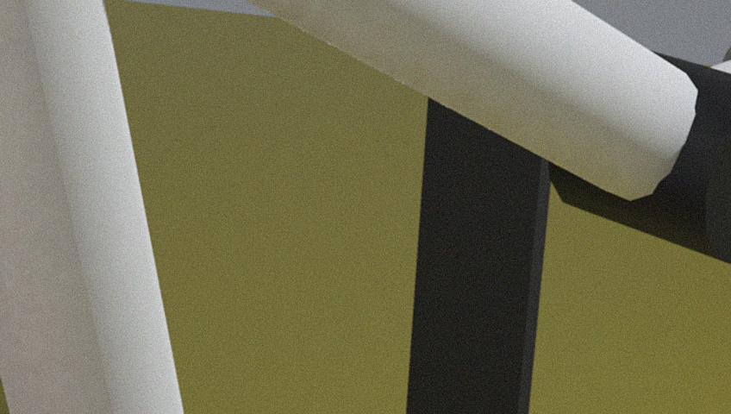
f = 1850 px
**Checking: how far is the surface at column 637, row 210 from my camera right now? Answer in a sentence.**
From the lens, the surface at column 637, row 210 is about 740mm away.

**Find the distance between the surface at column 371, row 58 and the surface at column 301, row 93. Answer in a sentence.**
The distance of the surface at column 371, row 58 from the surface at column 301, row 93 is about 3904mm.

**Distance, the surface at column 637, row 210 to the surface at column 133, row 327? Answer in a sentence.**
The surface at column 637, row 210 and the surface at column 133, row 327 are 241mm apart.

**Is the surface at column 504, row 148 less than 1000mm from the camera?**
Nope

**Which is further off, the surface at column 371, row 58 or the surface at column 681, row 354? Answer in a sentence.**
Seen from the camera, of the surface at column 371, row 58 and the surface at column 681, row 354 the further one is the surface at column 681, row 354.

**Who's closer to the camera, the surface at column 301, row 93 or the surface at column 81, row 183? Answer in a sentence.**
In the comparison between the surface at column 301, row 93 and the surface at column 81, row 183, the closer to the camera is the surface at column 81, row 183.

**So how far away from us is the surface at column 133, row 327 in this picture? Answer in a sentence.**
The z-distance from the camera to the surface at column 133, row 327 is 588mm.

